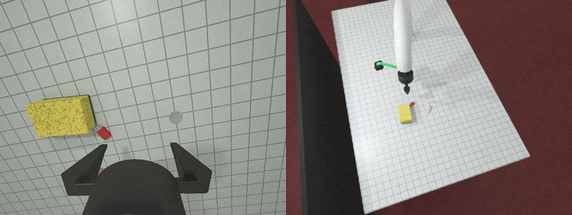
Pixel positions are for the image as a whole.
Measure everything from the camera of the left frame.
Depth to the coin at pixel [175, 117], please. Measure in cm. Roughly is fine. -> Roughly 25 cm from the viewpoint.
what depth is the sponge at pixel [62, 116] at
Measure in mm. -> That's 221 mm.
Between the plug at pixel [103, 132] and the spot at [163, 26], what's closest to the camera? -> That would be the spot at [163, 26].
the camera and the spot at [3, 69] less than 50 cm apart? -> yes
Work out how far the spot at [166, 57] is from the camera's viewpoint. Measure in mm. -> Its depth is about 220 mm.
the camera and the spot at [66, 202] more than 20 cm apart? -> yes
